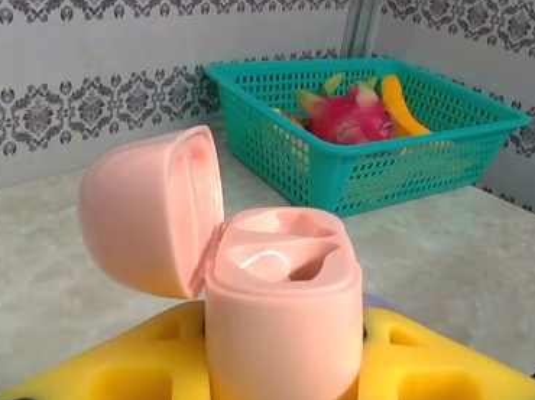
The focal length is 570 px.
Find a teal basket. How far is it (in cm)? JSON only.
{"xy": [407, 166], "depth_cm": 62.0}
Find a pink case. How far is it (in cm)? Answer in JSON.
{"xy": [276, 340], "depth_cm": 6.5}
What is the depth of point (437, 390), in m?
0.070
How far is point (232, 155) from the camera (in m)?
0.722
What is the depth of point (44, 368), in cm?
37.5
